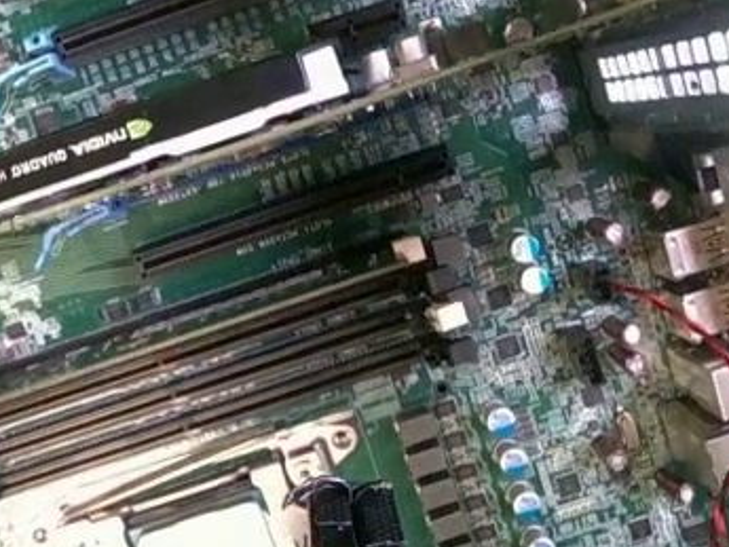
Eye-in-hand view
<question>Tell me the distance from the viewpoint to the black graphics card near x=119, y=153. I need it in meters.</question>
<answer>Its depth is about 0.156 m.</answer>
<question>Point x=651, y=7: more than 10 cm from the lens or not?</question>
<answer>Yep</answer>
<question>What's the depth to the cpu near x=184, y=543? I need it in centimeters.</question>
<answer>I'd say 23.7 cm.</answer>
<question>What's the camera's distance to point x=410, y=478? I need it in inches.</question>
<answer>I'd estimate 9.7 in.</answer>
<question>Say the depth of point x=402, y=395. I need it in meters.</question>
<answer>0.243 m or so.</answer>
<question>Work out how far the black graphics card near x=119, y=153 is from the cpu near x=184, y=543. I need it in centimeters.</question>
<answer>The distance is about 13.0 cm.</answer>
